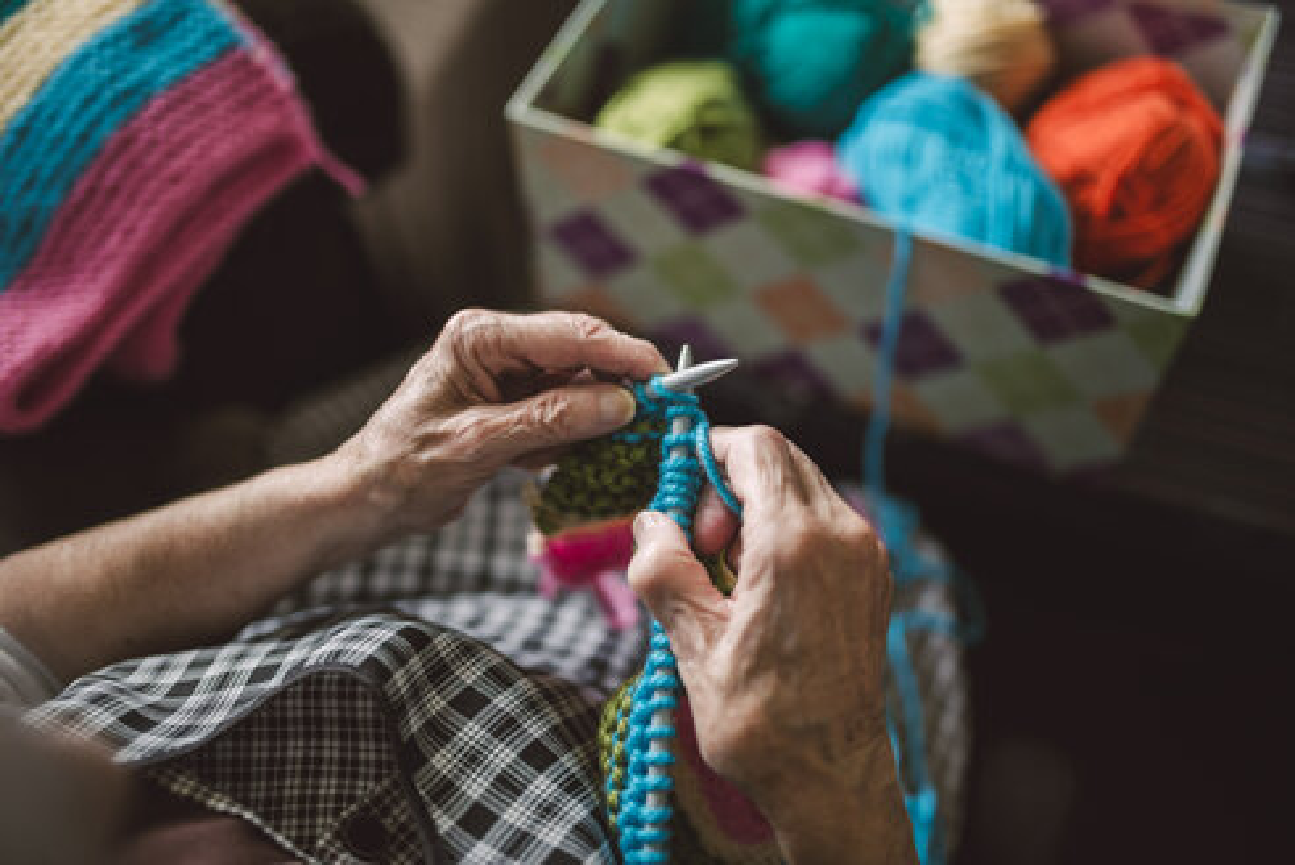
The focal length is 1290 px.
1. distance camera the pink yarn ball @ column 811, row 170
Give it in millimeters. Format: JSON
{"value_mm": 711}
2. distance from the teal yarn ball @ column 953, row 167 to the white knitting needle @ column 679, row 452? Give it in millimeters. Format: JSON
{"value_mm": 287}
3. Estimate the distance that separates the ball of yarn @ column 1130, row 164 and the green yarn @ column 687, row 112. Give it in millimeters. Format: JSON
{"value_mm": 231}
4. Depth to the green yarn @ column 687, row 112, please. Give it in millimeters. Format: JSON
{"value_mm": 693}
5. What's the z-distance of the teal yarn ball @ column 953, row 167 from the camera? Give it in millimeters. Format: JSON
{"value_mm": 669}
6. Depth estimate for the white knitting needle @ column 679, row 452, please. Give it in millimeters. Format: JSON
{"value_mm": 471}
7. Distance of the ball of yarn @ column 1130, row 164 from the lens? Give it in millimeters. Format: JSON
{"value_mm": 660}
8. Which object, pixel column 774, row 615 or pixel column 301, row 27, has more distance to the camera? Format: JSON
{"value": "pixel column 301, row 27"}
